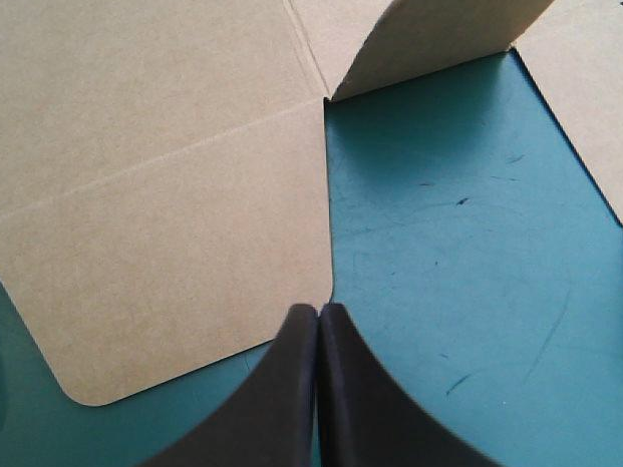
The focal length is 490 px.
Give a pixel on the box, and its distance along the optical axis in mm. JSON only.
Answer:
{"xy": [164, 192], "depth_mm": 231}

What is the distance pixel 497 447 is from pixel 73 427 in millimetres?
167

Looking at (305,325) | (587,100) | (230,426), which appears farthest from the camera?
(587,100)

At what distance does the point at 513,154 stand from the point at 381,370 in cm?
17.1

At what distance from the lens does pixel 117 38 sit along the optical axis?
0.258 metres

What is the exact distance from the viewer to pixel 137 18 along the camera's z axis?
0.856ft

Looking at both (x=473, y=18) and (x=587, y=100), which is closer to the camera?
(x=473, y=18)

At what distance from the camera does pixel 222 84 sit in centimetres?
24.7

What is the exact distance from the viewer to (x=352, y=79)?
214mm

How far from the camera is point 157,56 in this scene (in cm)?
25.3

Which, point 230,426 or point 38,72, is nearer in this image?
point 230,426

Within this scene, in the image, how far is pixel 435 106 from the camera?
237 mm

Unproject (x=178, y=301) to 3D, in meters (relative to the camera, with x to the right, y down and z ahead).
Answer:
(-0.058, 0.029, 0.216)

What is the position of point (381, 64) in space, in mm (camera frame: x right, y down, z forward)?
(30, -71, 207)

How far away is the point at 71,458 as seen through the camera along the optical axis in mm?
203

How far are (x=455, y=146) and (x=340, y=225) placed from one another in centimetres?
6.6

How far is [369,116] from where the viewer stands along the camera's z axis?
237 mm

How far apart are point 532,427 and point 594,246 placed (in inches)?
3.15
